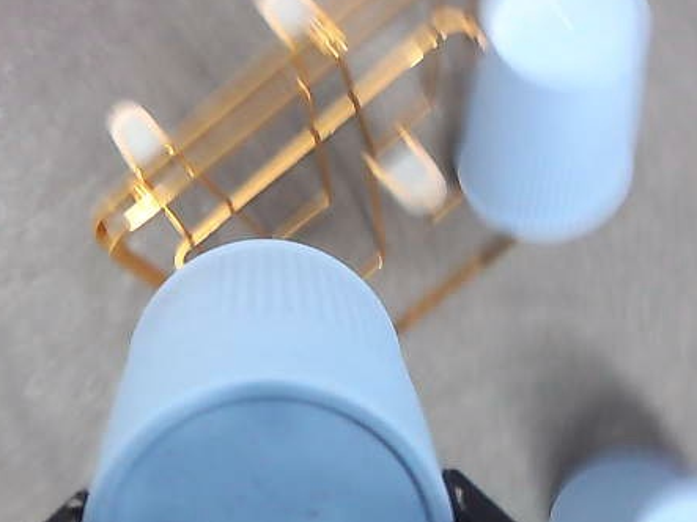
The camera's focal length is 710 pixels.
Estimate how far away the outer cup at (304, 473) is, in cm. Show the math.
Real span ≈ 4.9 cm
Edge pixels: (97, 476), (438, 472)
Apparent span = √((438 - 97)² + (476 - 472)²) = 341 px
Distance from the camera = focal length × real span / apparent span = 710 × 4.9 / 341 = 10.2 cm
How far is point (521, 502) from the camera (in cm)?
38.4
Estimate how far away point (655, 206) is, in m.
0.397
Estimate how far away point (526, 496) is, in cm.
38.4
